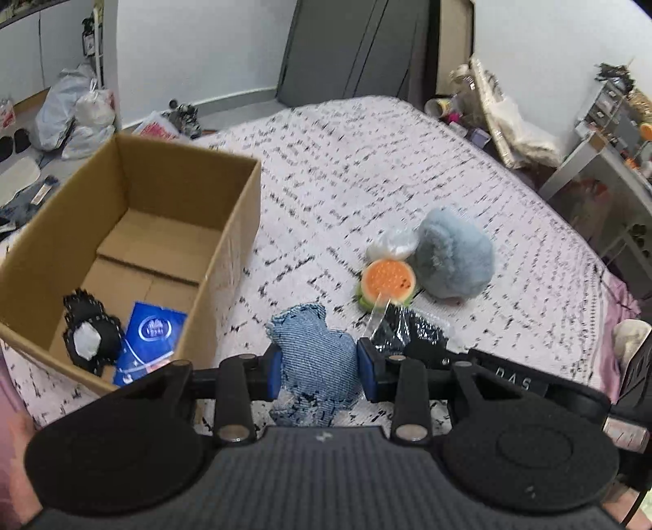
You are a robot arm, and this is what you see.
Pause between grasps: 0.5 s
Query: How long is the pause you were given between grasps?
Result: 0.5 seconds
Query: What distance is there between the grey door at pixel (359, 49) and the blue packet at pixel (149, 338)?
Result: 54.5 inches
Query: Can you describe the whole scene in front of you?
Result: My black gripper is facing a bed covered in white fabric with dark, script-like markings. On the bed are an open box with a few things inside, a piece of blue denim, a fluffy grey-blue item and a round orange item with a green edge. Around the bed the room is cluttered, with plastic bags on the floor and a crowded shelf on the right.
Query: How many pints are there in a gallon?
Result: There are eight pints in a gallon.
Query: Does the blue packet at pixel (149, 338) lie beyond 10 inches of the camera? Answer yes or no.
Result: No
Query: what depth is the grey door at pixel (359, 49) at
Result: 42.0 inches
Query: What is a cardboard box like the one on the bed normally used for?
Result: It is normally used for storing, packing or shipping things.
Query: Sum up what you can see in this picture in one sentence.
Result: A black gripper is held over a bed with a white patterned cover, where an open cardboard box sits beside several small items.
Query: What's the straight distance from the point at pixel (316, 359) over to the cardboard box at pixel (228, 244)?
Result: 3.7 inches
